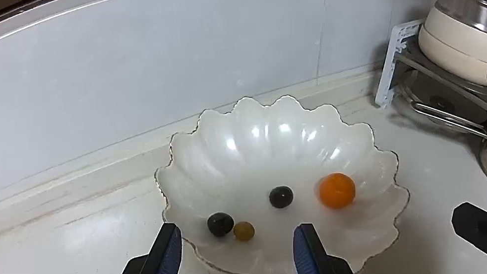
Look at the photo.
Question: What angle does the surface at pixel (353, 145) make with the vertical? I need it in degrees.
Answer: approx. 42°

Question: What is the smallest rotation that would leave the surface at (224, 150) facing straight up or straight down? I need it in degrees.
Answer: approx. 46°

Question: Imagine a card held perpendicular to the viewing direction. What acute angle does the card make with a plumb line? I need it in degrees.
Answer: approx. 39°

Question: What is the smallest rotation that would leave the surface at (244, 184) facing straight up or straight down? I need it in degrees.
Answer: approx. 2°

